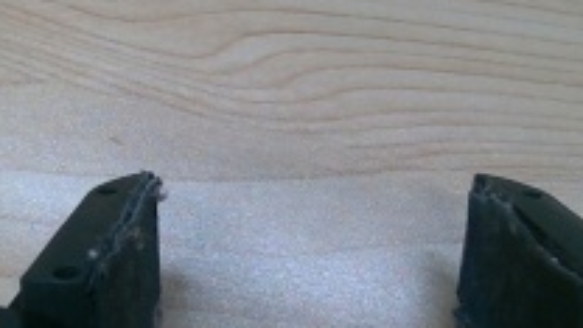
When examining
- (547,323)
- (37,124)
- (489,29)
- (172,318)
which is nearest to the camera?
(547,323)

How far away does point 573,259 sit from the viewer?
0.071m

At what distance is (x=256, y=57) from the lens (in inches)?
5.37

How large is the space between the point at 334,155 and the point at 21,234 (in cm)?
6.2

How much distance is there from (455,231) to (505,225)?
33 mm

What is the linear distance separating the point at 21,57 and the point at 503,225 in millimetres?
107

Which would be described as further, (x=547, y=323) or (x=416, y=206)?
(x=416, y=206)

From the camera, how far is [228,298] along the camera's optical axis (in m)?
0.106

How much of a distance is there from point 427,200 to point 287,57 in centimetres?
4.5

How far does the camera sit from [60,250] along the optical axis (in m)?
0.068

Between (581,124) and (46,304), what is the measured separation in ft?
0.369

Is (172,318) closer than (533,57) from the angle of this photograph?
Yes

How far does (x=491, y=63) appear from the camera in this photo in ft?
0.455

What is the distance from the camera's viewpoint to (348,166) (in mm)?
122

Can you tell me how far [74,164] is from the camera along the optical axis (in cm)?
11.9

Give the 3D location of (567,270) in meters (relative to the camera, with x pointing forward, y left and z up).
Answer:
(0.071, -0.032, -0.012)

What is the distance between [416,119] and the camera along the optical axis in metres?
0.129

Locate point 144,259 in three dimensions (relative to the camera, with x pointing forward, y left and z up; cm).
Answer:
(8.1, 2.0, -1.3)

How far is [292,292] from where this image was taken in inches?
4.22

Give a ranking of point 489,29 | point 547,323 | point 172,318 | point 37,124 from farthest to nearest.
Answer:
point 489,29 → point 37,124 → point 172,318 → point 547,323

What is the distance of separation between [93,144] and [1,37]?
0.126 ft

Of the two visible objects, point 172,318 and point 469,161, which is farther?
point 469,161

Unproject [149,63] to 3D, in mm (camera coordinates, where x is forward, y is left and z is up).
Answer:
(134, 31, 22)
